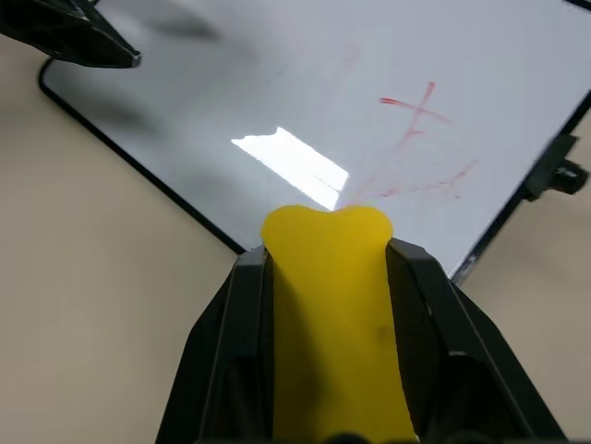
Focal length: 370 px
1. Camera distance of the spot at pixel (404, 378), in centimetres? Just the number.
7.9
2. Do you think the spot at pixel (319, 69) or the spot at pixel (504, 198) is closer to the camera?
spot at pixel (504, 198)
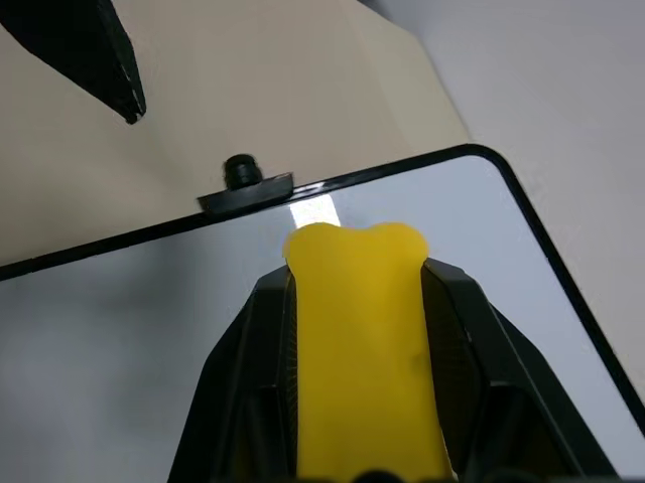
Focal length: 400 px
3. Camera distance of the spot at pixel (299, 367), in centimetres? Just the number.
8.6
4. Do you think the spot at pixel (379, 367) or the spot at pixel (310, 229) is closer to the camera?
spot at pixel (379, 367)
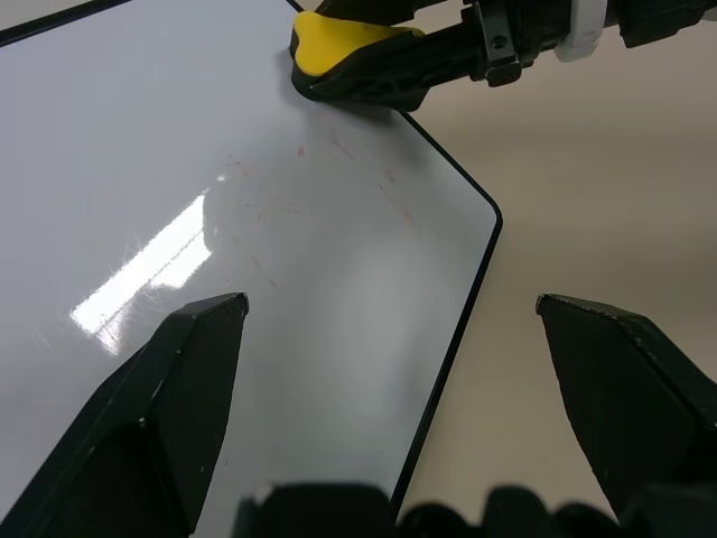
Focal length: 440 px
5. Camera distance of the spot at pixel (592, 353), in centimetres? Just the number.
8.1
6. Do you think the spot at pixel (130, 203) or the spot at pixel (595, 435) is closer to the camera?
spot at pixel (595, 435)
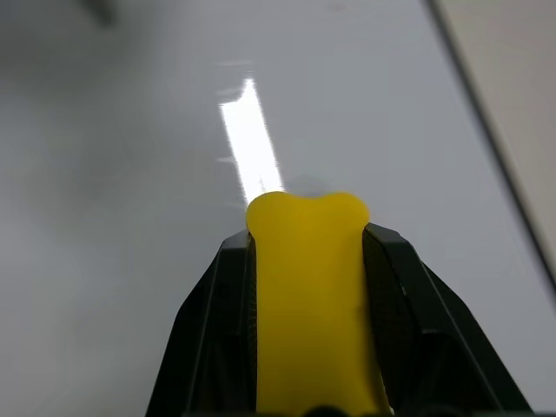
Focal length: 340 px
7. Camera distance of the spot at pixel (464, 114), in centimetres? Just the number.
13.2
